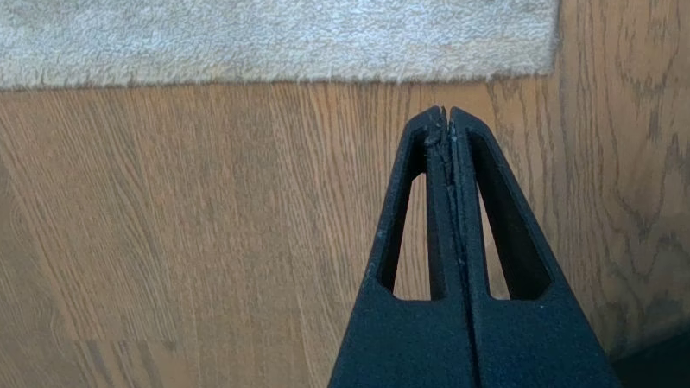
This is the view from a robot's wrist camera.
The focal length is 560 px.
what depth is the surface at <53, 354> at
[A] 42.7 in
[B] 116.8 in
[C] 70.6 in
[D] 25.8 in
D
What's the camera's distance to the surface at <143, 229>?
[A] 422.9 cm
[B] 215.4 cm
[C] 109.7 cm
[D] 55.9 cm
D
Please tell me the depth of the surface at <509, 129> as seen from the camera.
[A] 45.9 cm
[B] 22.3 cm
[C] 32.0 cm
A
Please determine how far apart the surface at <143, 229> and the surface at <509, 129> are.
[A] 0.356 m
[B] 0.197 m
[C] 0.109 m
A
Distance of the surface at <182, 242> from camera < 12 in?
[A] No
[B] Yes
A
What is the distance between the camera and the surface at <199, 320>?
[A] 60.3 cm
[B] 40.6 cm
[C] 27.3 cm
A
